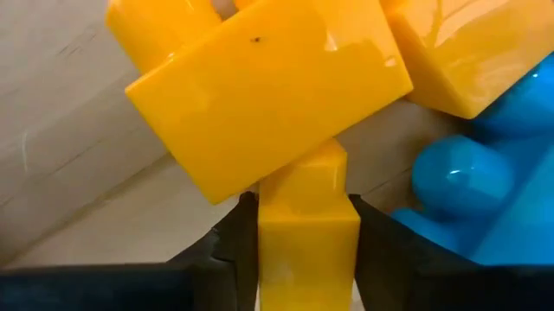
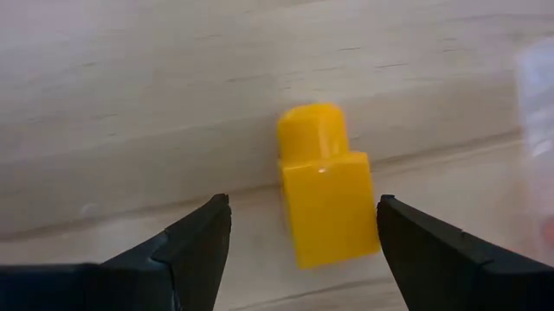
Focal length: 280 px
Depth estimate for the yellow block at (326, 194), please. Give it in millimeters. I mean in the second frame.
Looks like 100 millimetres.
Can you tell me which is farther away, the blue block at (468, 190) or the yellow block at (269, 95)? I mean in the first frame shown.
The blue block, I'd say.
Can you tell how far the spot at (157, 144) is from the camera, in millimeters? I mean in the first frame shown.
Close to 102 millimetres.
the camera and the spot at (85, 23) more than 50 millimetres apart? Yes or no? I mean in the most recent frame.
Yes
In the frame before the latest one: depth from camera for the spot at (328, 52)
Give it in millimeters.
It's about 66 millimetres away.
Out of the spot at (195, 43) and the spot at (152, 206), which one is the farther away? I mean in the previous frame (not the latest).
The spot at (152, 206) is further away.
